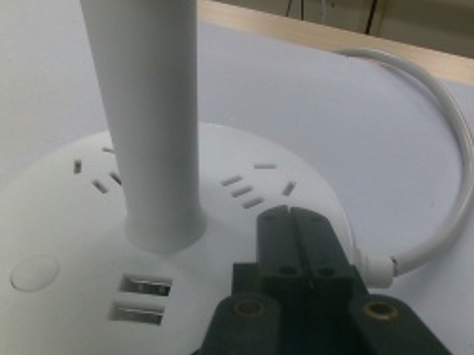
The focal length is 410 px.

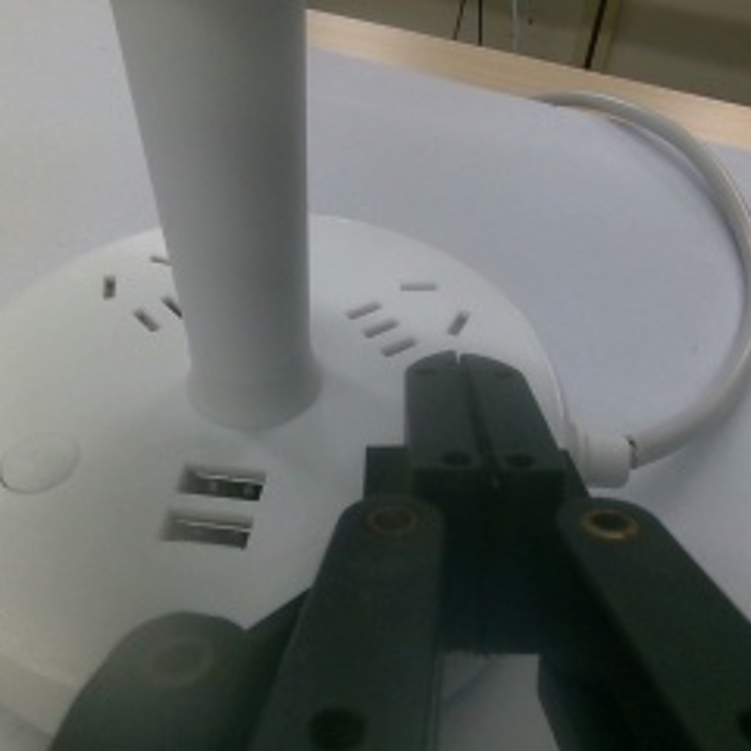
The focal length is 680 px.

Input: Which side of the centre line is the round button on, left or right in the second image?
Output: Left
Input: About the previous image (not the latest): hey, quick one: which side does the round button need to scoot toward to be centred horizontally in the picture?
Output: Right
